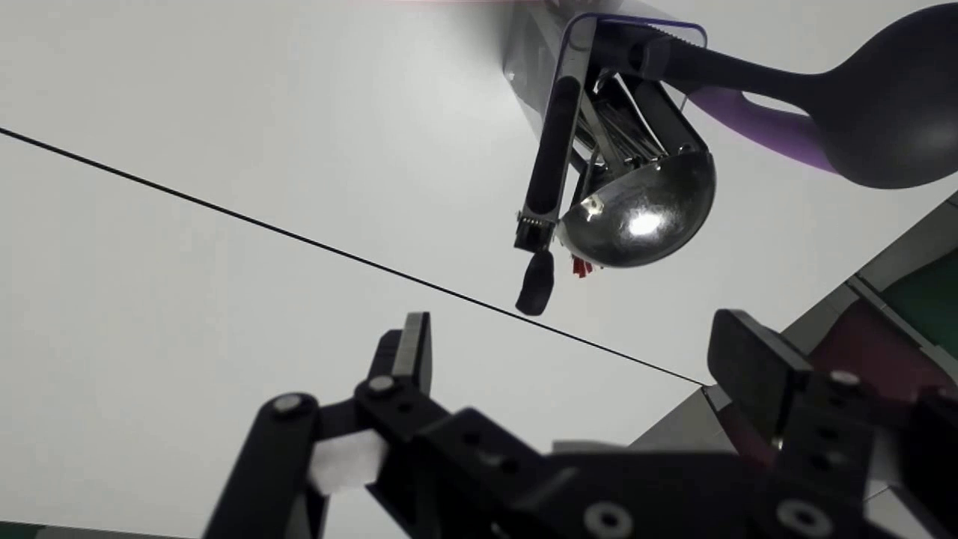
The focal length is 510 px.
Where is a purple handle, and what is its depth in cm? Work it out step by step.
Pixel: (780, 129)
Edge pixels: (688, 94), (819, 145)
Size in pixels = sqrt((819 - 688)^2 + (145 - 94)^2) = 141 px
Physical size: about 9.5 cm
Distance = focal length * physical size / size in pixels = 510 * 9.5 / 141 = 34.4 cm
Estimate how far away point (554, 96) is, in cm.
28.4
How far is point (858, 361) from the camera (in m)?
1.179
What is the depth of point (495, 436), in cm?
9.1
